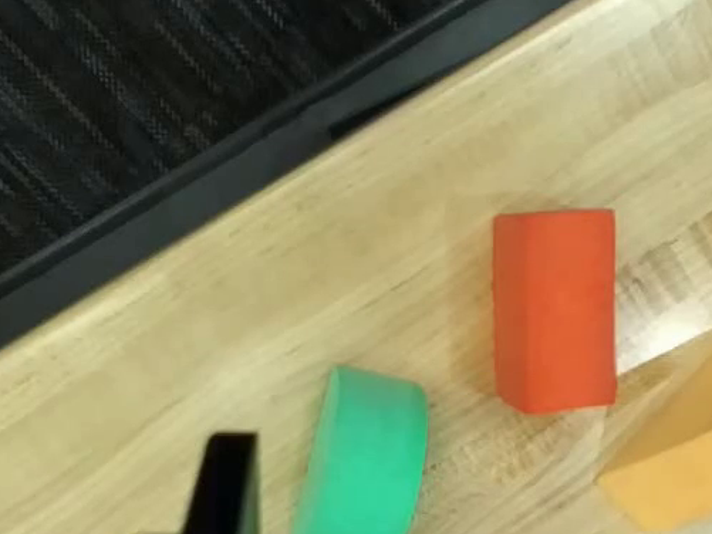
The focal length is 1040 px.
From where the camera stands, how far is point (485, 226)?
420mm

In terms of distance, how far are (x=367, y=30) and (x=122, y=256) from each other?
42.8cm

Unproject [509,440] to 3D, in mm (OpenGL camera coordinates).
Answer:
(64, -73, -429)

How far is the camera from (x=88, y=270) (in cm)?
131.4

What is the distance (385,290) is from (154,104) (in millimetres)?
980

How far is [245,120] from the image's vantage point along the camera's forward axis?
1.358 metres

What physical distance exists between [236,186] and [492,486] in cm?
94.6

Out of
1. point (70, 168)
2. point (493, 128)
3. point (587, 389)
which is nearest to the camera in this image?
point (587, 389)

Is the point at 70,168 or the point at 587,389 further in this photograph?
the point at 70,168

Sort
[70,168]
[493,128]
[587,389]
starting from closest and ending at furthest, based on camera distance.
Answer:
[587,389] < [493,128] < [70,168]

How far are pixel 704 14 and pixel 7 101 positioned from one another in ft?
3.418

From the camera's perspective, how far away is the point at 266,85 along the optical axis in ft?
4.460

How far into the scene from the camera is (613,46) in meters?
0.425

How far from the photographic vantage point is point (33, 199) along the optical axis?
131.5 cm

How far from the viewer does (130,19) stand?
1.320 metres

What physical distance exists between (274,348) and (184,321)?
3.7 centimetres

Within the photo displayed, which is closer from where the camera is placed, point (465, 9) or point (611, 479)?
point (611, 479)

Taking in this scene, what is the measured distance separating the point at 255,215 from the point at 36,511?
14.2 centimetres

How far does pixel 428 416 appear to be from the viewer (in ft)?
1.383

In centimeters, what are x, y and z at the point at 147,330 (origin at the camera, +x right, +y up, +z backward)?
(-8.0, -2.5, -39.8)

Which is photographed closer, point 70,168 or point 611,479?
point 611,479

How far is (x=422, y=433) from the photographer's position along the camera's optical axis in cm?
38.8

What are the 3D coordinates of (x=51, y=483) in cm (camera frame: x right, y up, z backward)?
(-11.7, -8.4, -39.6)
